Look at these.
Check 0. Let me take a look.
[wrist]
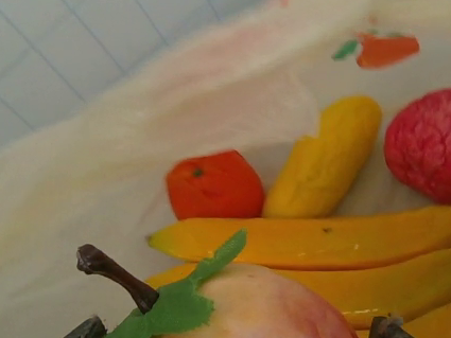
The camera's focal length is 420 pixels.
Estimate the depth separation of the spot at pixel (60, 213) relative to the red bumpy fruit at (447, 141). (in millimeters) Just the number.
220
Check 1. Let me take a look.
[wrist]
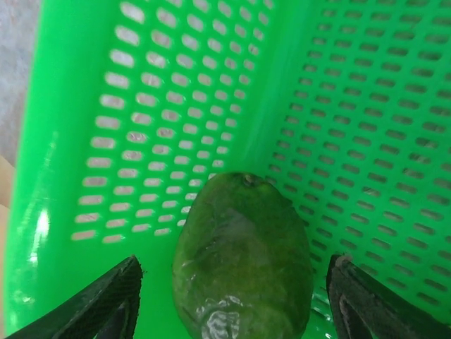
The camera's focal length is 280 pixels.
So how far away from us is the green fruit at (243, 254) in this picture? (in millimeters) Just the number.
105
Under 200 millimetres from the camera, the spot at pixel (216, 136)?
Yes.
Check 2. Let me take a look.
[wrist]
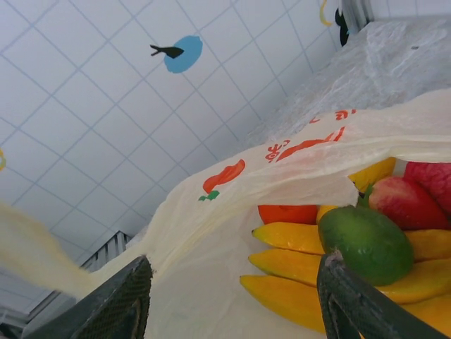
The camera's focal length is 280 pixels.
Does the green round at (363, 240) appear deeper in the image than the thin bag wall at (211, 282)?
No.
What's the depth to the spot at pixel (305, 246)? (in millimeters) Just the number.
276
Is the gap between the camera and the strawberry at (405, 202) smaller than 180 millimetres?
No.
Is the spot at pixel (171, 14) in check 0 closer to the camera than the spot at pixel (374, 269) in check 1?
No.
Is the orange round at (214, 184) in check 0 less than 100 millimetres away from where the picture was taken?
No.
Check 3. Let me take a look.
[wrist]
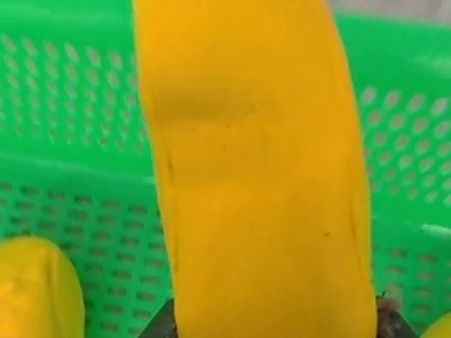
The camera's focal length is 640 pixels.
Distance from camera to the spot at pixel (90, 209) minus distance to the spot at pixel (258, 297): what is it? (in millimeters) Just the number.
194
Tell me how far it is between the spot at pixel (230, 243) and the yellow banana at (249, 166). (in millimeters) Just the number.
9
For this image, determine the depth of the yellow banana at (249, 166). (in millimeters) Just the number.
74
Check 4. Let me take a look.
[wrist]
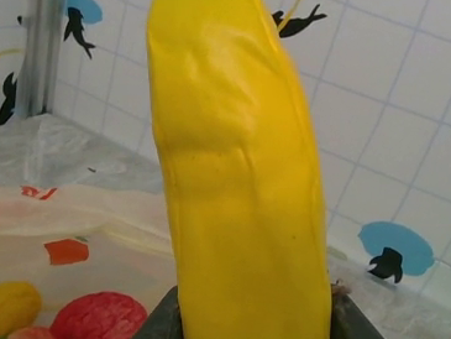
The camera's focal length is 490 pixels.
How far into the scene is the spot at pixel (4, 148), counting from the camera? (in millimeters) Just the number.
624
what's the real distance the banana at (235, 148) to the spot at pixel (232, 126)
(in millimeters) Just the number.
3
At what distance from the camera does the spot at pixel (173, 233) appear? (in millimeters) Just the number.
79
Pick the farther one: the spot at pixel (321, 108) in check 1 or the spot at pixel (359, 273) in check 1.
spot at pixel (321, 108) in check 1
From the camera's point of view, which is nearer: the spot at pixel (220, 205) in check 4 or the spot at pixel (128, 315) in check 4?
spot at pixel (220, 205) in check 4
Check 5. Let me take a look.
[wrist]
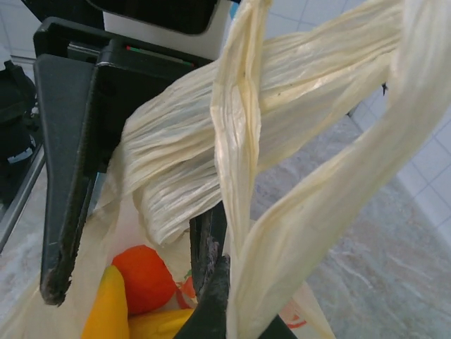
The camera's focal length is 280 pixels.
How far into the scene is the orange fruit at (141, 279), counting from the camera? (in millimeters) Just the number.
313
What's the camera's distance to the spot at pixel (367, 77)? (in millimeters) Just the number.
83
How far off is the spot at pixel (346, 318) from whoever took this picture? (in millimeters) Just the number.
372
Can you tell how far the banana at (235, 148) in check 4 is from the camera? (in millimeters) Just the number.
74
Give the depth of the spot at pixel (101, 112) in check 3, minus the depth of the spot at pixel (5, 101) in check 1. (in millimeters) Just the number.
-70
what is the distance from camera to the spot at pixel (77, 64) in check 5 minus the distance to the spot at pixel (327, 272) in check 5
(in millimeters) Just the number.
-319
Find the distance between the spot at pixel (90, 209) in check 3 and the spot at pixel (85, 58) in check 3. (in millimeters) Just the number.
81
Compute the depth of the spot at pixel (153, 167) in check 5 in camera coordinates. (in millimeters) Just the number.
99
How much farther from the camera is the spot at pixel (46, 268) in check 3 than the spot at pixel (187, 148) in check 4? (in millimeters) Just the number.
161
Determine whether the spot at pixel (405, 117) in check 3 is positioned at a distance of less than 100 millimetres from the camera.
No.
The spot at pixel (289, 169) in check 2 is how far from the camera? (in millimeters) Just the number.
143
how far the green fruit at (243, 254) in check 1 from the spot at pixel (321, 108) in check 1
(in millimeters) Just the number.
78
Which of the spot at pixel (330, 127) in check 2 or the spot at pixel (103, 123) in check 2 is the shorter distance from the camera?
spot at pixel (330, 127) in check 2
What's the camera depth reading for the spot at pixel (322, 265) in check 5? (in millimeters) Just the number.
424
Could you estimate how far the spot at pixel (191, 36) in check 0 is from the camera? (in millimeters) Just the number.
599
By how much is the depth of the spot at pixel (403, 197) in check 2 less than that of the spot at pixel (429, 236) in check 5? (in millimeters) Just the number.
272
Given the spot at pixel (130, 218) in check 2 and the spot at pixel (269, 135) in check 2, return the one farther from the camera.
spot at pixel (130, 218) in check 2
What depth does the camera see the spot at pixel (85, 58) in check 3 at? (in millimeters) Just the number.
207
